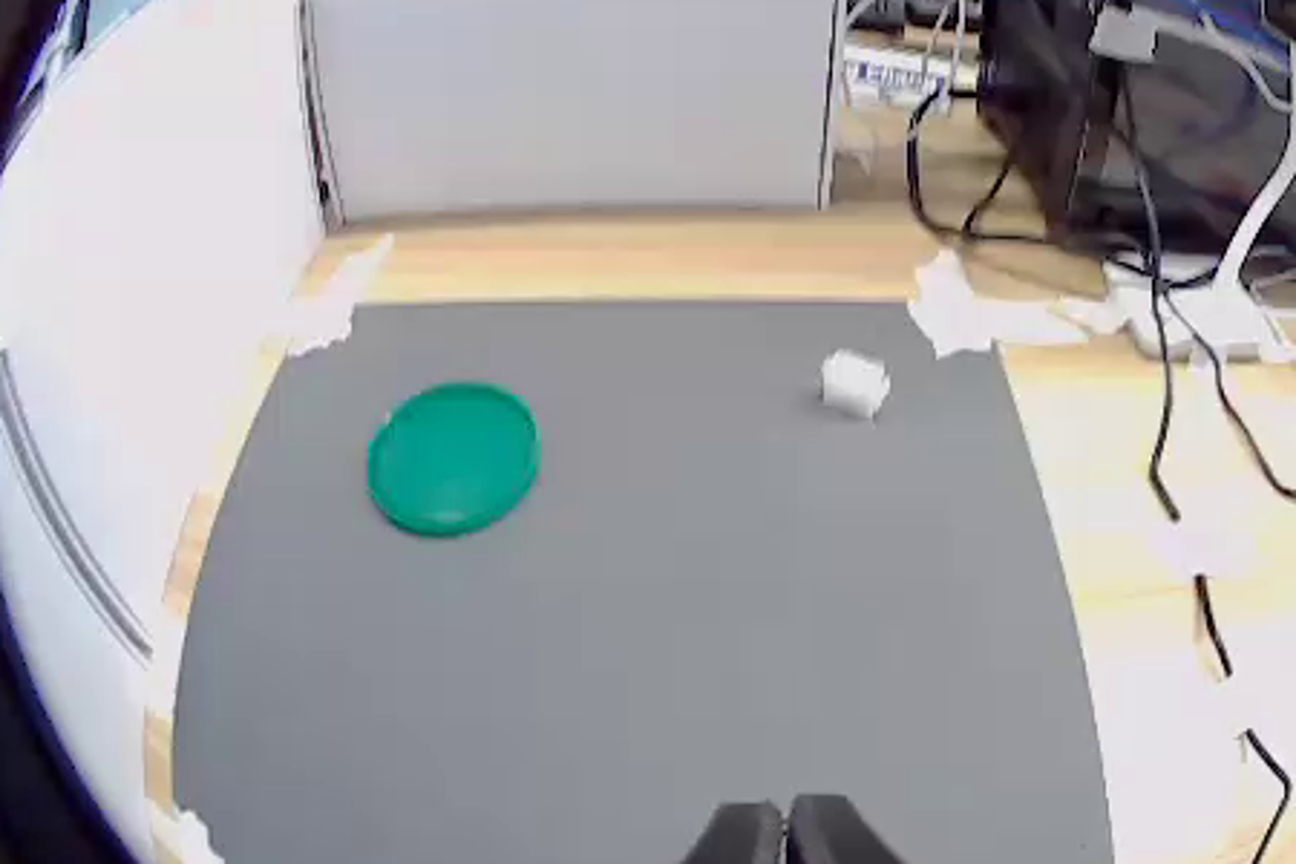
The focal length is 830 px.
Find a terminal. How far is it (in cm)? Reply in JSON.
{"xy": [856, 384], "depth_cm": 36.1}
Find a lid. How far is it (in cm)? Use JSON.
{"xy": [450, 456], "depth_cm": 33.5}
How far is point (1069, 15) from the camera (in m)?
0.410
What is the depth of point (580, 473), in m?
0.336
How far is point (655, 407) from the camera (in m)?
0.367
